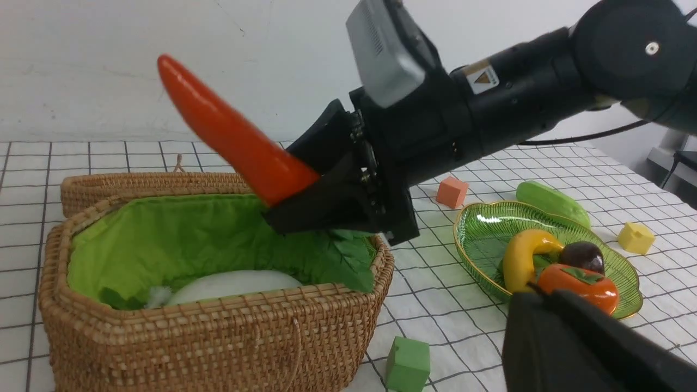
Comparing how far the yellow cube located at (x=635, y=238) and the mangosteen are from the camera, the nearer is the mangosteen.
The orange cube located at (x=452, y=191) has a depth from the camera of 31 in.
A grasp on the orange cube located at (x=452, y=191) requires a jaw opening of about 2 in.
